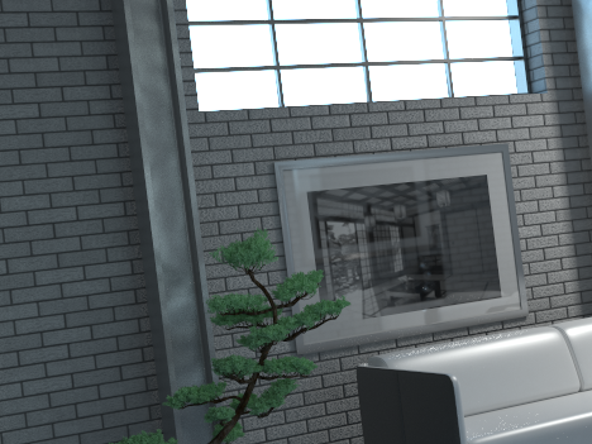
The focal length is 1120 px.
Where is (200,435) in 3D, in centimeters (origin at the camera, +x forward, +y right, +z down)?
(538, -46, 102)

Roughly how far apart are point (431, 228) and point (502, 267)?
519 mm

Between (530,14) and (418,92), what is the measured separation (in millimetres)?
890

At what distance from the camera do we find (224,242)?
5730 mm

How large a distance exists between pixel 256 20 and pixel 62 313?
6.24 feet

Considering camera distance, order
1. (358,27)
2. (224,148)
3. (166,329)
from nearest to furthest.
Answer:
1. (166,329)
2. (224,148)
3. (358,27)

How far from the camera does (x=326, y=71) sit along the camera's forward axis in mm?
6266

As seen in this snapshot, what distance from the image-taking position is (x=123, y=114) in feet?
18.2

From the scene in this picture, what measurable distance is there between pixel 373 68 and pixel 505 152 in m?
0.90

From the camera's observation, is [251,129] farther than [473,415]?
Yes

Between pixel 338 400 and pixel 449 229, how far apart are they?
1.16 m

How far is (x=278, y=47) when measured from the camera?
20.2ft

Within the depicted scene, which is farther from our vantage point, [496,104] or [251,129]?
[496,104]

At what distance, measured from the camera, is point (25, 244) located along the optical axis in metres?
5.32

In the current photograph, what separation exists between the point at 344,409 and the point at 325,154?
1.36 meters

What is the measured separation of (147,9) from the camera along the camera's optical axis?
542 centimetres

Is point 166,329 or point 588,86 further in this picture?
point 588,86

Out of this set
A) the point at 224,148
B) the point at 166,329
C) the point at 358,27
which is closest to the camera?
the point at 166,329

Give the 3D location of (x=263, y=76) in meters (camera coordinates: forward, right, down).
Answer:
(6.10, -0.17, -0.79)

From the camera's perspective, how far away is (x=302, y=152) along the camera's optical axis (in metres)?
5.95

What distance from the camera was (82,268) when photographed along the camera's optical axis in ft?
17.8

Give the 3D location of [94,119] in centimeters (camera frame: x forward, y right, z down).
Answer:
(550, -98, -50)

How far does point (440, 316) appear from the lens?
6210 millimetres
